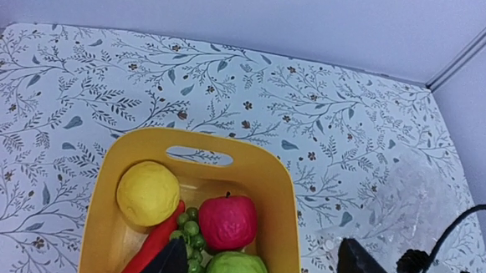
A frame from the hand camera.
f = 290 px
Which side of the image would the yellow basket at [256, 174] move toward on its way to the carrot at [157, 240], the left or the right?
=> left
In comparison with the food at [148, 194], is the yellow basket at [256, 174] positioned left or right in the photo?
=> right
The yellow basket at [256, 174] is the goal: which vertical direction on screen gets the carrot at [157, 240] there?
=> up
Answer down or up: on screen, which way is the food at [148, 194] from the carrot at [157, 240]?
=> up
